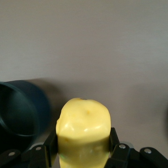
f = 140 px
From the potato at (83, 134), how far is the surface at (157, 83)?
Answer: approx. 24.3 centimeters
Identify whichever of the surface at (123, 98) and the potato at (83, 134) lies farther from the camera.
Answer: the surface at (123, 98)
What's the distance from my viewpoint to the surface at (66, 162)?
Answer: approx. 13.9 centimeters
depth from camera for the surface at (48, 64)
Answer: approx. 34.1 centimeters
